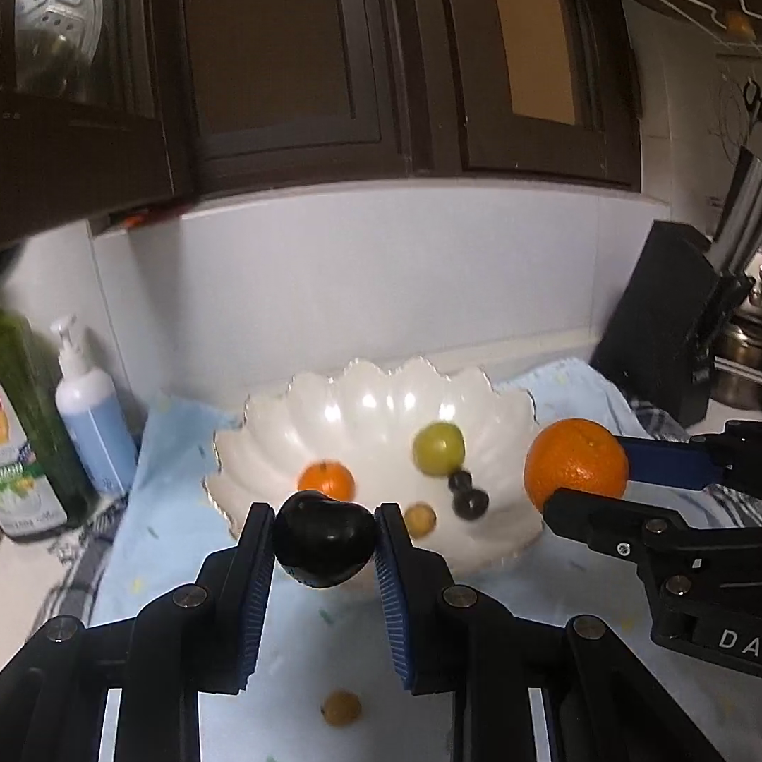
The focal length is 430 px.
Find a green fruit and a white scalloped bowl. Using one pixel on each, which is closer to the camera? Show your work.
Green fruit: at (440, 446), depth ≈ 35.5 cm
White scalloped bowl: at (362, 417), depth ≈ 43.8 cm
Comparison: 35.5 < 43.8
Closer: green fruit
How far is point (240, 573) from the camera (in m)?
0.088
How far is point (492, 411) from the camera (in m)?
0.386
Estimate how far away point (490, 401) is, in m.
0.389
